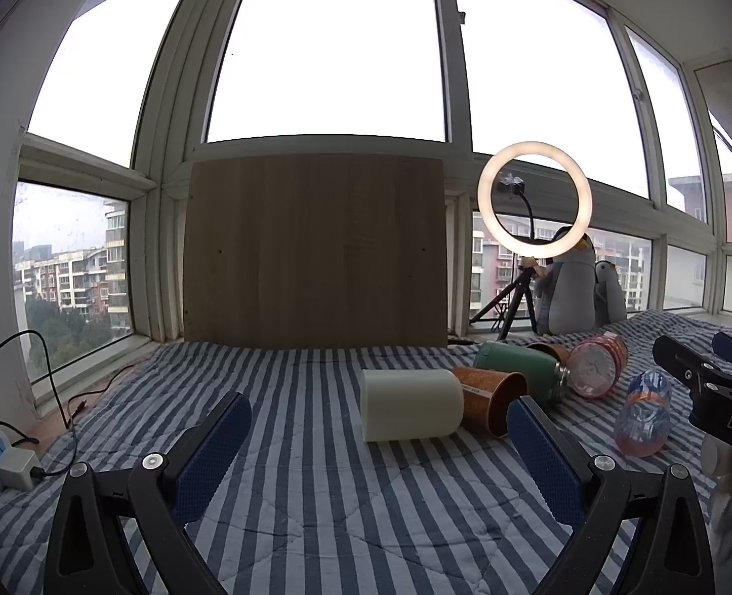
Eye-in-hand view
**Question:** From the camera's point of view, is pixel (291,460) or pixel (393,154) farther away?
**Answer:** pixel (393,154)

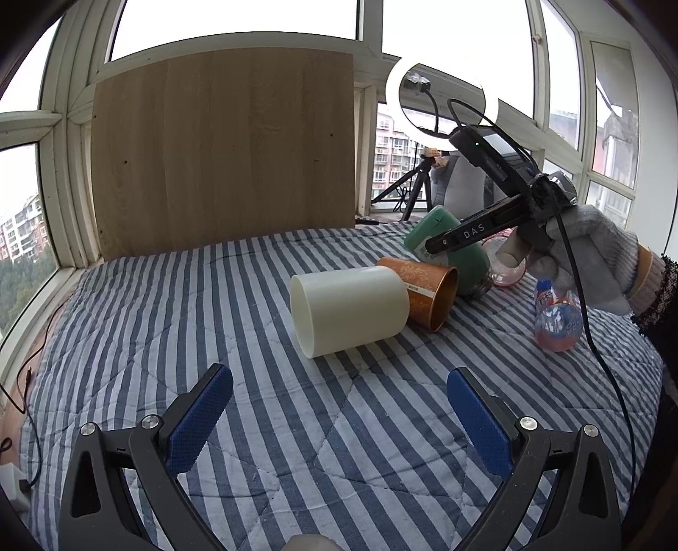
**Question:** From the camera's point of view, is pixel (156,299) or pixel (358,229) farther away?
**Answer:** pixel (358,229)

